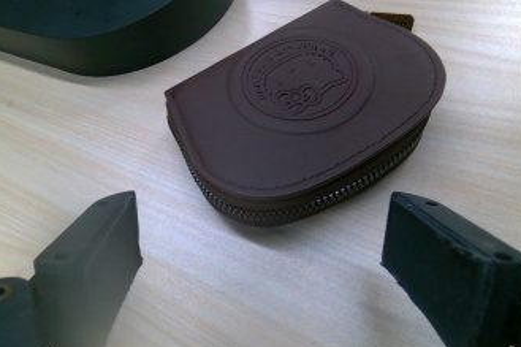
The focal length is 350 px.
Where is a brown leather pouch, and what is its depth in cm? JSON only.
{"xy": [296, 121], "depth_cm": 13.3}
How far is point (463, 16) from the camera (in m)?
0.175
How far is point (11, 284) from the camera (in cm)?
6.4
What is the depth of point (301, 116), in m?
0.133
